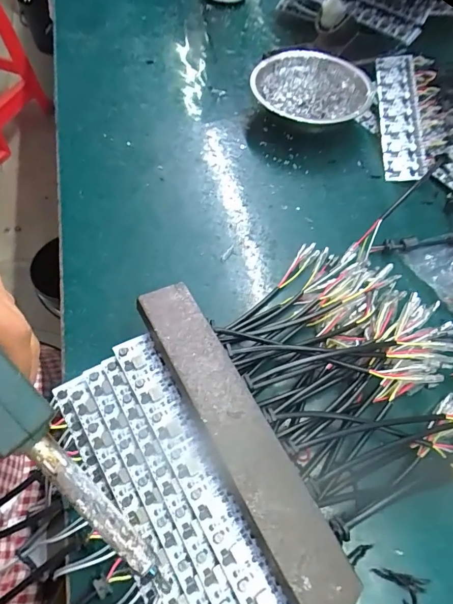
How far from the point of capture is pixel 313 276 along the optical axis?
0.332 metres

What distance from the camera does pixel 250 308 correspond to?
0.316m

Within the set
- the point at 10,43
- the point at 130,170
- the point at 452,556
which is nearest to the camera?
the point at 452,556

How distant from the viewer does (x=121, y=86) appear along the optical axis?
1.490 feet

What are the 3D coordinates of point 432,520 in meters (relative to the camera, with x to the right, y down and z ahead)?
(0.131, 0.139, 0.248)

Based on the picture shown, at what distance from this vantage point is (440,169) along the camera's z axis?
0.393 meters

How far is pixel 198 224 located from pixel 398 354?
20.3 centimetres

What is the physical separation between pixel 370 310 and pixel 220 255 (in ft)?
0.437

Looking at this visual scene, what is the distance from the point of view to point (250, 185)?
38.9 centimetres

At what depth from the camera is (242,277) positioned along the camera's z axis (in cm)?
33.2

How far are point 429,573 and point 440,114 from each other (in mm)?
410

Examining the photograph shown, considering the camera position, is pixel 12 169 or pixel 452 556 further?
pixel 12 169

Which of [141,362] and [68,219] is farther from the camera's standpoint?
[68,219]

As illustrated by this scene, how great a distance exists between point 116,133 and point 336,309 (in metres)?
0.296

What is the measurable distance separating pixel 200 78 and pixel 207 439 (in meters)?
0.421

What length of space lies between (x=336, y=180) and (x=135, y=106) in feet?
0.774

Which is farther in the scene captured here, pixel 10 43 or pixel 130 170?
pixel 10 43

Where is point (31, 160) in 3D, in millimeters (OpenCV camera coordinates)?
(-755, -546, 1509)

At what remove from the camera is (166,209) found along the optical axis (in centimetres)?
37.0

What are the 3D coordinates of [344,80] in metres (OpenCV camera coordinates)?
(0.131, -0.244, 0.431)

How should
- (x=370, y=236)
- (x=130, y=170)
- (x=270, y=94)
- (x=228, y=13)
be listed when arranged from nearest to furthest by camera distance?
(x=370, y=236), (x=130, y=170), (x=270, y=94), (x=228, y=13)

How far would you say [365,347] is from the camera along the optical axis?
276mm

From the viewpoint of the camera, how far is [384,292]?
31.3 centimetres
